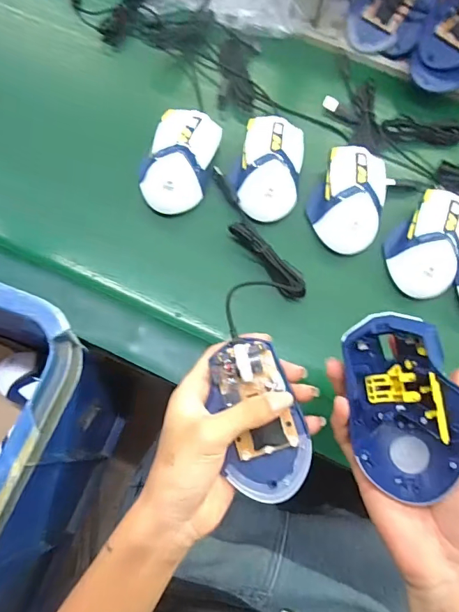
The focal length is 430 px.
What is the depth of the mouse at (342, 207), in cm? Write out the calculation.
Endpoints: (346, 146), (346, 255)
Physical span: about 11.6 cm
Apparent span = 255 - 146 = 109 px
Depth = focal length * physical span / apparent span = 430 * 11.6 / 109 = 45.8 cm
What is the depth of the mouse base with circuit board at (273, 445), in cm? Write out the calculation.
Endpoints: (237, 338), (278, 504)
Physical span: about 12.3 cm
Apparent span = sqrt((278 - 237)^2 + (504 - 338)^2) = 171 px
Depth = focal length * physical span / apparent span = 430 * 12.3 / 171 = 30.9 cm
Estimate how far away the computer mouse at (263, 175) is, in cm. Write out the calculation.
Endpoints: (275, 115), (258, 222)
Physical span: about 11.5 cm
Apparent span = sqrt((275 - 258)^2 + (222 - 115)^2) = 108 px
Depth = focal length * physical span / apparent span = 430 * 11.5 / 108 = 45.8 cm
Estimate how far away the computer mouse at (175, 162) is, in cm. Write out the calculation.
Endpoints: (195, 110), (163, 215)
Physical span: about 11.8 cm
Apparent span = sqrt((195 - 163)^2 + (215 - 110)^2) = 110 px
Depth = focal length * physical span / apparent span = 430 * 11.8 / 110 = 46.1 cm
